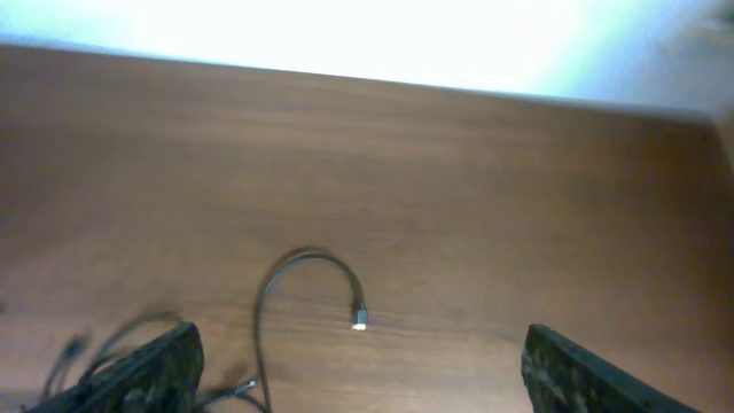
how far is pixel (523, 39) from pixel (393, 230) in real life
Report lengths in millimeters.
343 mm
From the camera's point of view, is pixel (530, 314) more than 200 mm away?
Yes
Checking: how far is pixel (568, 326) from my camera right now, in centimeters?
52.1 cm
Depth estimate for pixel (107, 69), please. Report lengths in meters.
0.606 m
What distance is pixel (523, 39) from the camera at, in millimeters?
551 mm
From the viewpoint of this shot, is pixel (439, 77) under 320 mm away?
No
